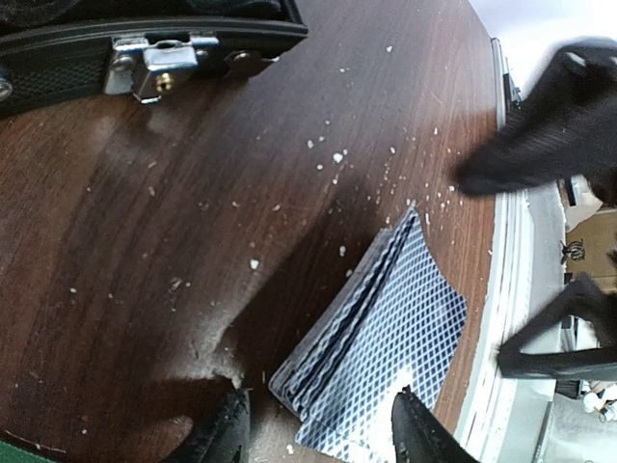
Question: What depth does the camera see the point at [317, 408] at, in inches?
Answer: 3.6

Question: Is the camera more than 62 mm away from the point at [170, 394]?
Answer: Yes

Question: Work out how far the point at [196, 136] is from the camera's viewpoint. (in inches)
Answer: 3.7

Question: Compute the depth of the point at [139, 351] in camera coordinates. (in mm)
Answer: 78

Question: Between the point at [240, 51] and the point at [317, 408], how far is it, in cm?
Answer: 11.1

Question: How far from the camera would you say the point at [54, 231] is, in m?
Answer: 0.065

